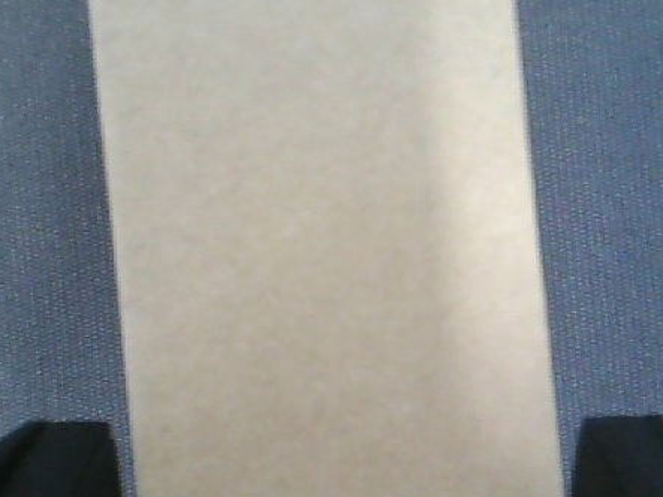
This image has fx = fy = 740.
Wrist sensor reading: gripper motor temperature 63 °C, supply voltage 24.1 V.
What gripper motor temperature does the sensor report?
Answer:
The reported gripper motor temperature is 63 °C.
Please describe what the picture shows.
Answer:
A flat, plain tan object resembling cardboard lies on a blue-grey woven surface, with a dark gripper finger visible in each lower corner.
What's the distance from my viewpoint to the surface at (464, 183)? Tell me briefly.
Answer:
Roughly 3.9 in from the viewpoint.
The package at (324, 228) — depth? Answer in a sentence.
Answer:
I'd estimate 3.9 in.
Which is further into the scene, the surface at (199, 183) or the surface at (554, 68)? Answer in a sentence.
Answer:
My answer is the surface at (554, 68).
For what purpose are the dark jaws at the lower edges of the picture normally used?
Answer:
Gripping and holding objects
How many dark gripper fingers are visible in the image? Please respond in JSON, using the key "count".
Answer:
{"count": 2}
